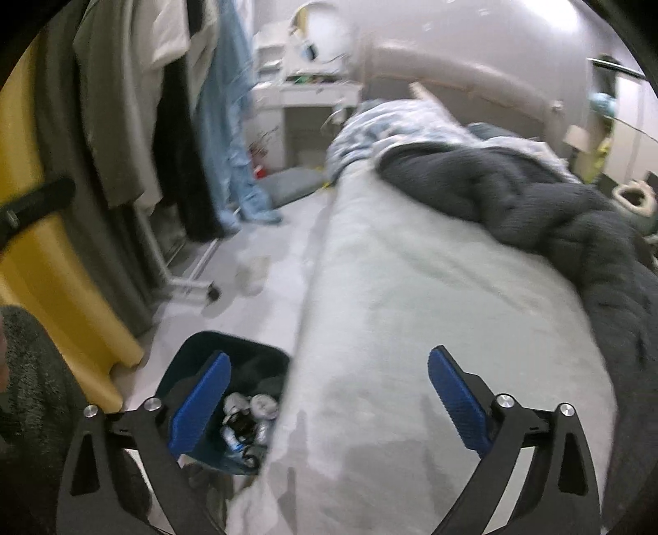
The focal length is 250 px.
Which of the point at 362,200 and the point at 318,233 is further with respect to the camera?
the point at 318,233

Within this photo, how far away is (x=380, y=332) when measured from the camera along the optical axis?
0.26 m

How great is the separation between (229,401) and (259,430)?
0.346ft

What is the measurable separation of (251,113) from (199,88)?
31.4 centimetres

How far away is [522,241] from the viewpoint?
1.045 ft

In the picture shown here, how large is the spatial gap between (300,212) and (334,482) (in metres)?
1.28

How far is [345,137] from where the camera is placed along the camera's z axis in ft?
2.54

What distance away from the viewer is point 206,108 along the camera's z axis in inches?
29.15

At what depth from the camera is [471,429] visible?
6.5 cm

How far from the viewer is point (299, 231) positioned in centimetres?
118.6

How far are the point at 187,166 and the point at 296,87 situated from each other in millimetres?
1152

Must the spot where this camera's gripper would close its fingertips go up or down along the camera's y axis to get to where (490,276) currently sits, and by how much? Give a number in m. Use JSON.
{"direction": "up", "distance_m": 0.038}

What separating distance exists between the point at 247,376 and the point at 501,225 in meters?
0.56

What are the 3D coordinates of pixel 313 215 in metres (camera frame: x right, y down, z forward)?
(-0.076, -0.324, 1.299)

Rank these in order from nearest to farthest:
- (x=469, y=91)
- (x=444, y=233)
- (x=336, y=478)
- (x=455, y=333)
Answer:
(x=336, y=478) < (x=455, y=333) < (x=444, y=233) < (x=469, y=91)

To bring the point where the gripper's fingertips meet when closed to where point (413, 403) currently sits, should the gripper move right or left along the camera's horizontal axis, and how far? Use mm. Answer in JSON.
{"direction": "right", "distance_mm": 76}

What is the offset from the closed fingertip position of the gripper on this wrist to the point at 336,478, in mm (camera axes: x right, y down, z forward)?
(5, 122, 23)

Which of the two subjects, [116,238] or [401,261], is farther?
[116,238]

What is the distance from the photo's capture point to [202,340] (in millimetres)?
417

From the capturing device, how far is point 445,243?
0.38 metres

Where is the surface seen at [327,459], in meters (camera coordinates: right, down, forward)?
(0.000, 0.147, 0.166)

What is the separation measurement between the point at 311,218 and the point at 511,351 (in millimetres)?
1157

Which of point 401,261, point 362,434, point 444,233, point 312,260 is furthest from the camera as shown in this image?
point 312,260

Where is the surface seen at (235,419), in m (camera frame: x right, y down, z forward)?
(-0.233, 0.354, 0.528)

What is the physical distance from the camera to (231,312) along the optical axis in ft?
2.73

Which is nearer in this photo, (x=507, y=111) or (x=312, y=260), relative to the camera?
(x=312, y=260)

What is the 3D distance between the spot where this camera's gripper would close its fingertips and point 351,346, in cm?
12.9
